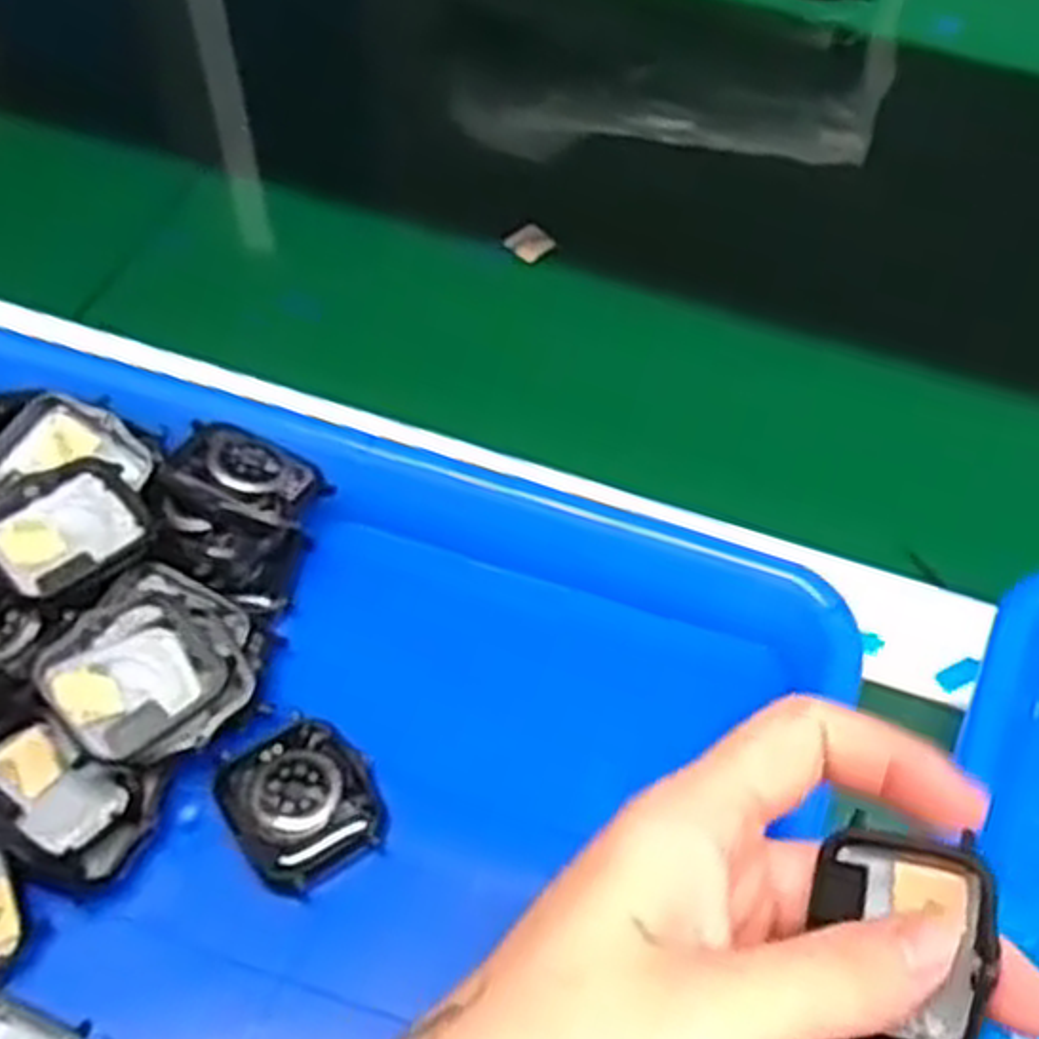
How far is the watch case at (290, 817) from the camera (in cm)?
37.1
